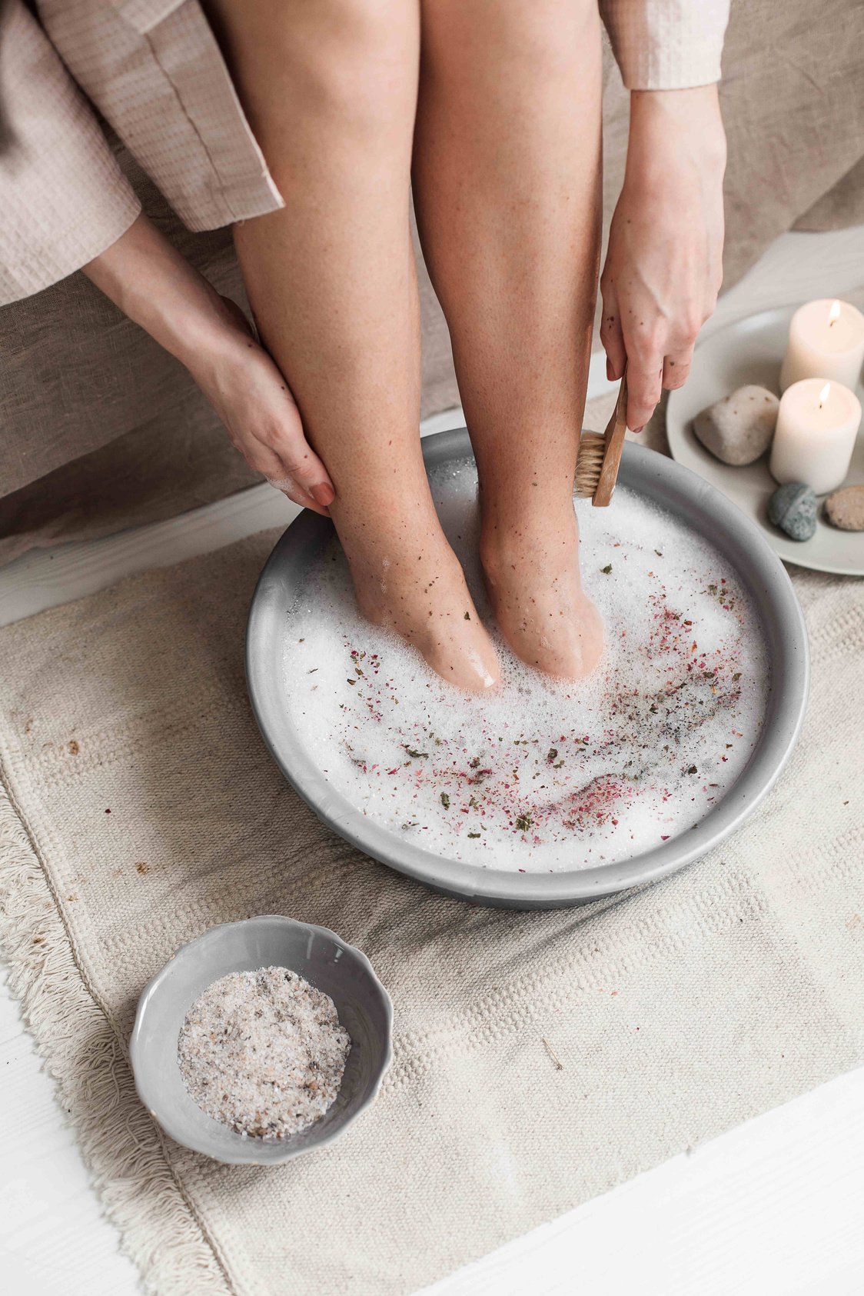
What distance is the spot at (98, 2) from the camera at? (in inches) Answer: Roughly 33.1 inches from the viewpoint.
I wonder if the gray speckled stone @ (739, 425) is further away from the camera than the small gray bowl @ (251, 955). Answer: Yes
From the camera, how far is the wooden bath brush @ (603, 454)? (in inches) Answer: 40.8 inches or so.
